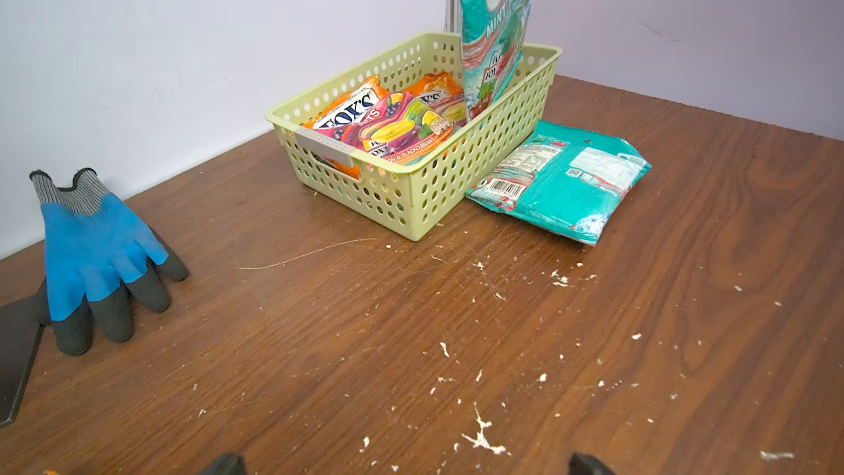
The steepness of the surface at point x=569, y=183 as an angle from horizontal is 4°.
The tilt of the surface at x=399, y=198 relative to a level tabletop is 88°.
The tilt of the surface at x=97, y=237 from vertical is 80°.
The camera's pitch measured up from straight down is 48°.
